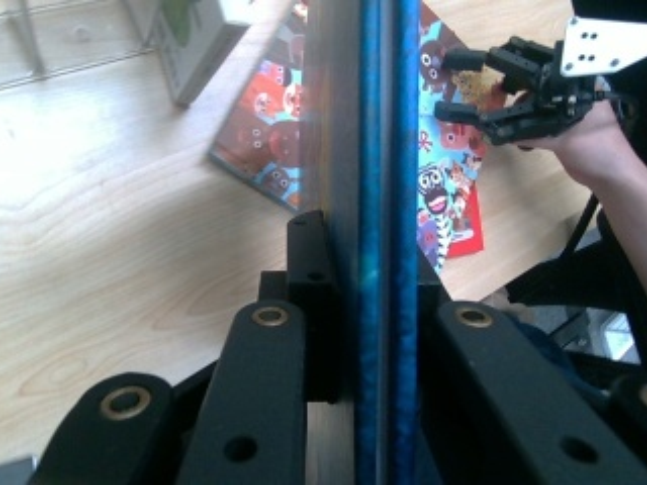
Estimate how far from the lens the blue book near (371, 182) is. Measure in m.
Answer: About 0.071 m from the camera.
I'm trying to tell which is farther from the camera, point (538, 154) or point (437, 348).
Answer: That's point (538, 154).
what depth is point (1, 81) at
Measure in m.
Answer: Somewhere near 0.291 m.
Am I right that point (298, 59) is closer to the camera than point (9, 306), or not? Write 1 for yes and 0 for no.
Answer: 0
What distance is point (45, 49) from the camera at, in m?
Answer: It's 0.305 m away.
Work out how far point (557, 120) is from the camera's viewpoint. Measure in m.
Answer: Estimated at 0.415 m.
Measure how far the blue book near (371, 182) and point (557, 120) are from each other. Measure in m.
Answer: Best guess: 0.415 m.
